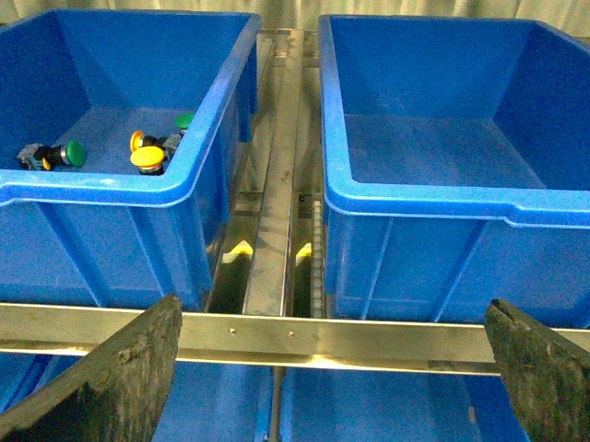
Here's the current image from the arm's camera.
How do I get my jaws over to the steel rail at 277,336? Need all three directions. (Unit: centimetres) Roughly is fine. Answer in JSON. Count right and down and forward as positive.
Answer:
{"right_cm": -3, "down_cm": 19, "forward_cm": 16}
